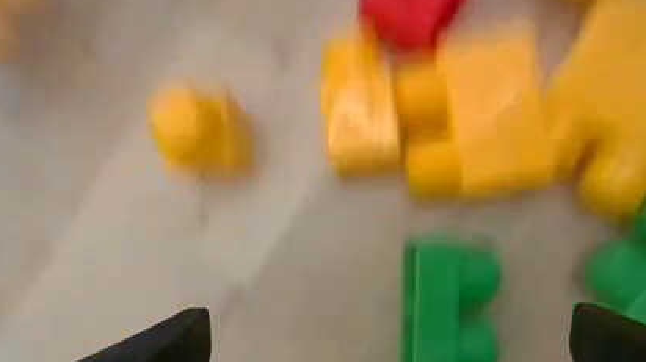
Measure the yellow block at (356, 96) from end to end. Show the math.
Real size ~ 5.9 cm
Edges: (349, 37), (367, 172)
Size in the image = sqrt((367 - 349)**2 + (172 - 37)**2) = 136 px
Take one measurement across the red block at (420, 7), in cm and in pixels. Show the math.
Real size ~ 4.2 cm
Edges: (361, 7), (458, 7)
Size in the image = 458 - 361 = 97 px
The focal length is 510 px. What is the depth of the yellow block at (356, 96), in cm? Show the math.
Depth = focal length * real size / size in the image = 510 * 5.9 / 136 = 22.1 cm
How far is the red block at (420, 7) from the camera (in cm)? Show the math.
Depth = focal length * real size / size in the image = 510 * 4.2 / 97 = 22.1 cm
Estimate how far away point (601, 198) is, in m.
0.215
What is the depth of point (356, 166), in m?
0.227
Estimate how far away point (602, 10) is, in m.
0.200
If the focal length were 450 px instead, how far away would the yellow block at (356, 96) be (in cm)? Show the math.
Depth = focal length * real size / size in the image = 450 * 5.9 / 136 = 19.5 cm
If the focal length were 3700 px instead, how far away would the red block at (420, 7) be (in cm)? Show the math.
Depth = focal length * real size / size in the image = 3700 * 4.2 / 97 = 160.2 cm
